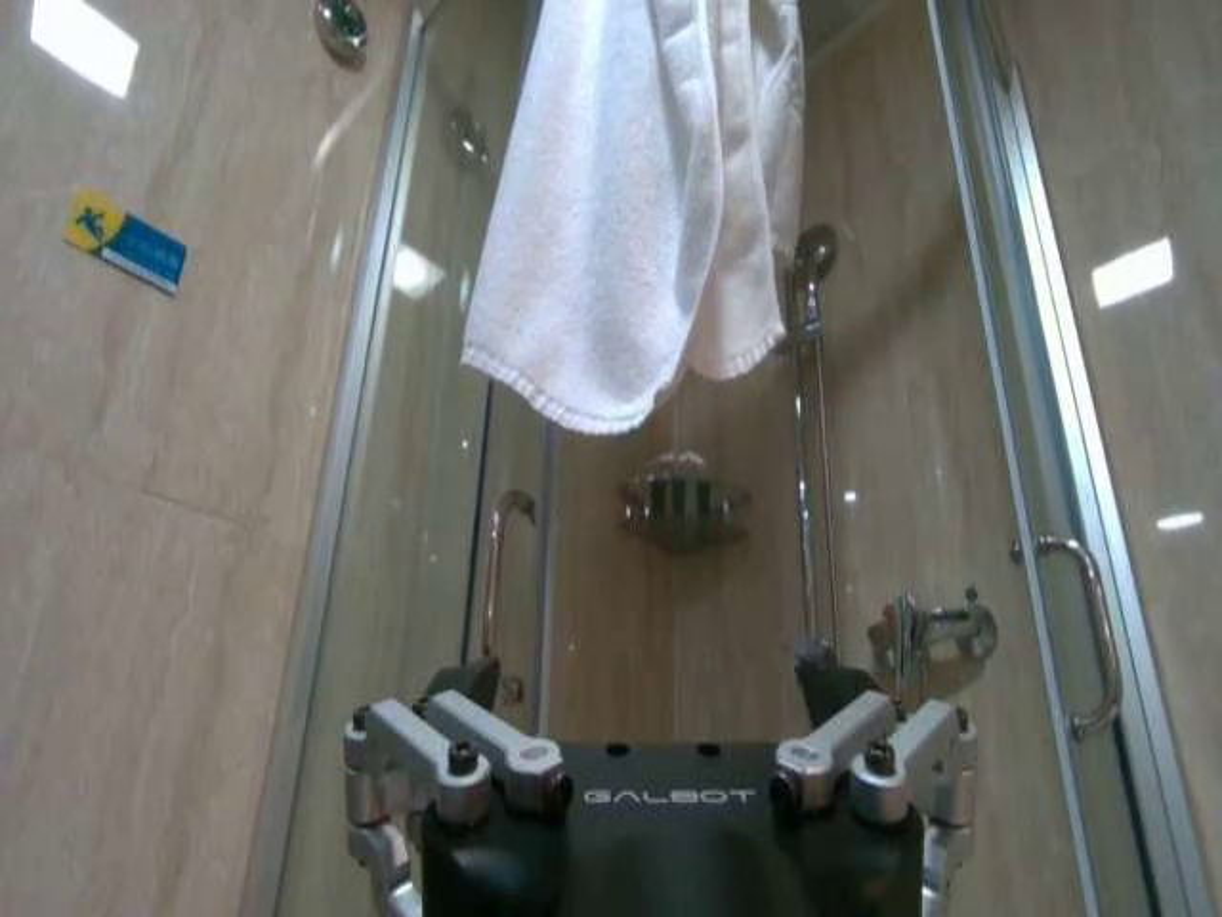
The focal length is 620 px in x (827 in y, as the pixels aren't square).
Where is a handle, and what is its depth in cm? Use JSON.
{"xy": [1093, 721], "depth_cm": 61.2}
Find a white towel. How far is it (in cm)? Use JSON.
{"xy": [646, 205], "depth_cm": 58.5}
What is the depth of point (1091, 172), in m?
1.103
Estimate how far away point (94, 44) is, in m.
0.814
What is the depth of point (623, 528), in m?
1.448
